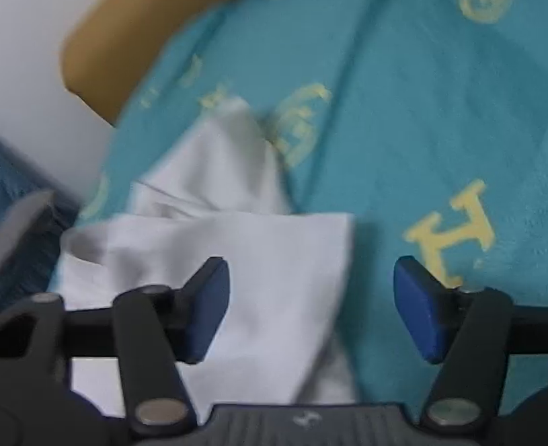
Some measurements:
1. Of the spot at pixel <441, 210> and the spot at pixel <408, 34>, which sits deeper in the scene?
My answer is the spot at pixel <408, 34>.
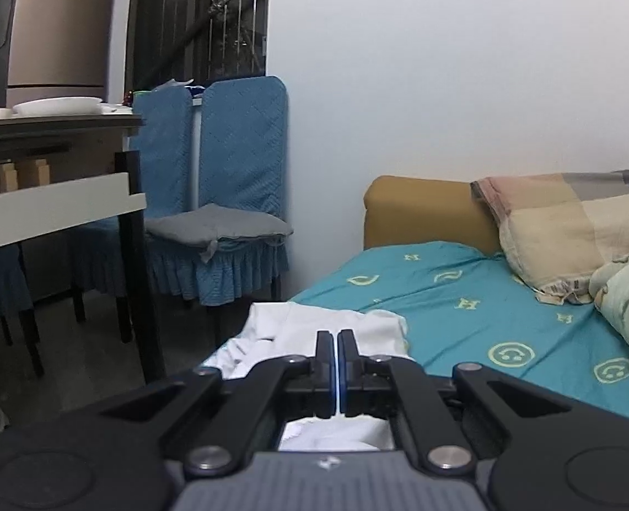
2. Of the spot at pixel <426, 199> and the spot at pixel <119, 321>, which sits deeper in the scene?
My answer is the spot at pixel <119, 321>.
